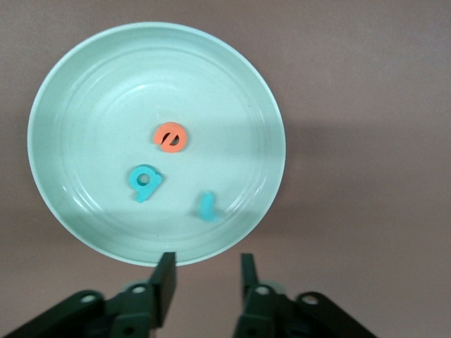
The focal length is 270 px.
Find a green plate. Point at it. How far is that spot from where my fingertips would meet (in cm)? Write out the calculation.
Where the fingertips would meet: at (209, 269), depth ~ 16.4 cm
Green plate: at (139, 77), depth ~ 21.3 cm
Ahead = object depth - fingertip depth = 21.3 - 16.4 = 4.9 cm
Right of the fingertips ~ -5.8 cm
Down from the fingertips ~ -13.3 cm
Total distance = sqrt(ahead**2 + right**2 + down**2) = sqrt(4.9**2 + (-5.8)**2 + (-13.3)**2) = 15.3 cm
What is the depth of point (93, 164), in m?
0.228
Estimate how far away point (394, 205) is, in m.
0.288
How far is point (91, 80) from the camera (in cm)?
20.5
